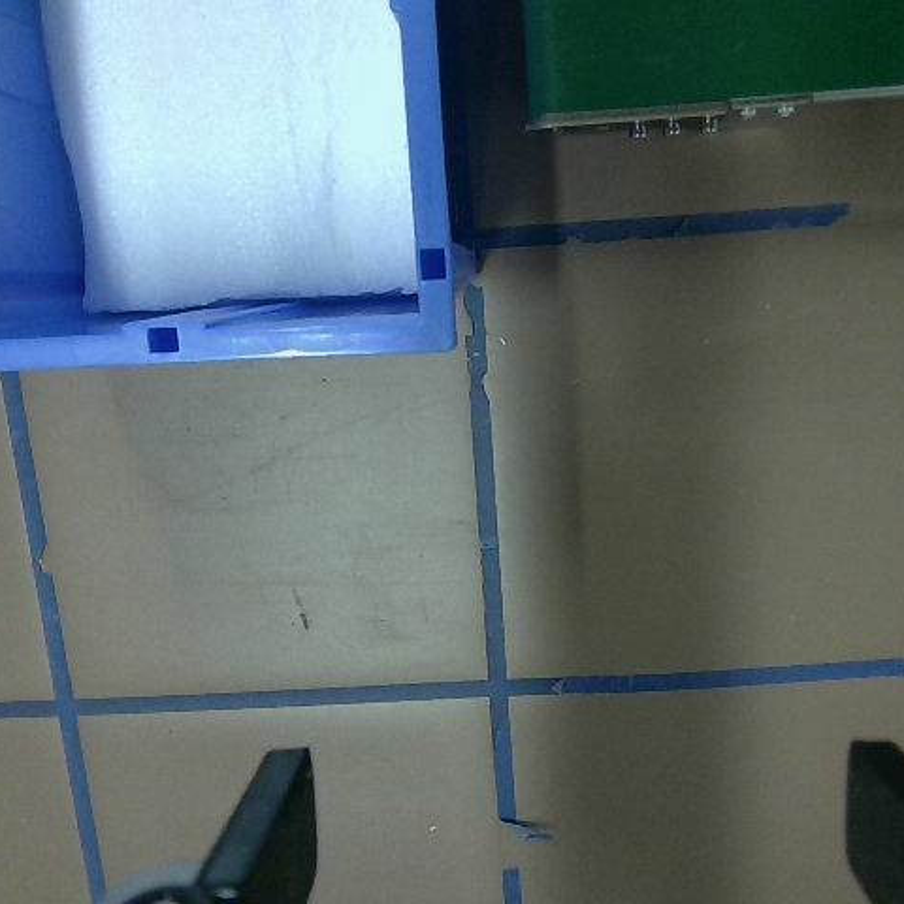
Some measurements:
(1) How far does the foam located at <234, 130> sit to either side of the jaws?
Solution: Something like 136 mm to the left.
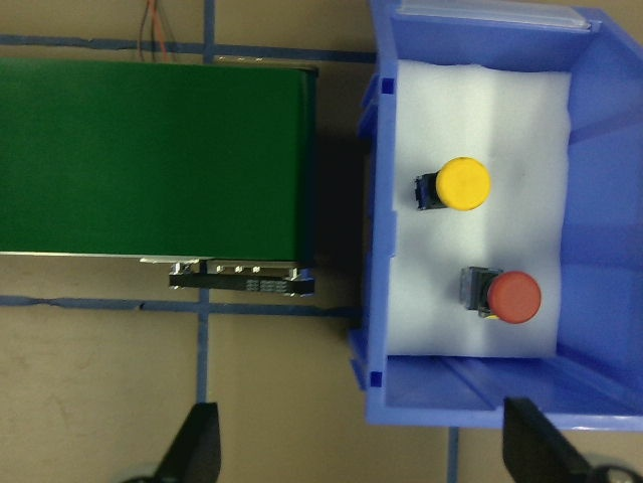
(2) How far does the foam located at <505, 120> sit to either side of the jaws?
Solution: Something like 147 mm to the right.
